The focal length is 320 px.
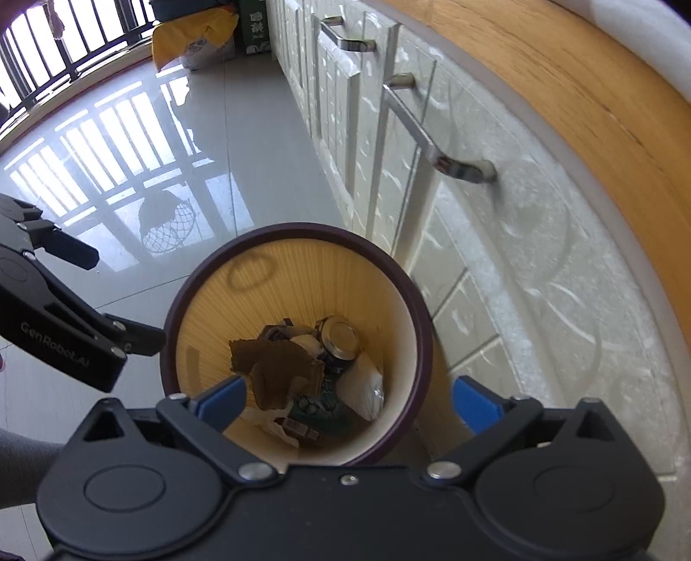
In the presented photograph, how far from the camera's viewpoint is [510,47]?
2.45 inches

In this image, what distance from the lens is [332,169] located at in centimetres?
52.5

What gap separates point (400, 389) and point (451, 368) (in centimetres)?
5.4

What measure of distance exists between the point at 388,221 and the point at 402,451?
345mm

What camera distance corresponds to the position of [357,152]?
0.351 meters

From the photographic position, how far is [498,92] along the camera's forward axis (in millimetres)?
107

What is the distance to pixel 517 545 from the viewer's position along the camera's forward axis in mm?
34

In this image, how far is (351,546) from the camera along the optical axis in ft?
0.127

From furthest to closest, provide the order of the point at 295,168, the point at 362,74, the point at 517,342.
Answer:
the point at 295,168
the point at 362,74
the point at 517,342

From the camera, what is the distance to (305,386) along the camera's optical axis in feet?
1.269

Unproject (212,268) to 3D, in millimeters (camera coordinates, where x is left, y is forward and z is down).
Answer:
(140, 298, -31)

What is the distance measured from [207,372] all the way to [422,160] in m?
0.303

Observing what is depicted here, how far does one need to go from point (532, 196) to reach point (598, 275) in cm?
4.5

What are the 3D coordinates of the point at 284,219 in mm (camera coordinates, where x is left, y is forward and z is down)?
(141, 637, -164)

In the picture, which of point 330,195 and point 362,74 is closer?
point 362,74

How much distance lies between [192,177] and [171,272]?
10.95 inches

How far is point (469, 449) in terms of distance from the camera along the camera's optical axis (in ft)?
0.206

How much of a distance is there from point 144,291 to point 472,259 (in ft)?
2.065

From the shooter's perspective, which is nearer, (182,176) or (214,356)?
(214,356)

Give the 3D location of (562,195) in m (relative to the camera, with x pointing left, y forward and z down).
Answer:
(-0.081, 0.100, -0.040)

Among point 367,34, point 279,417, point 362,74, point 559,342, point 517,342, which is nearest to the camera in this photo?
point 559,342

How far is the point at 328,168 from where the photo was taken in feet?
1.862

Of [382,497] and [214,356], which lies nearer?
[382,497]
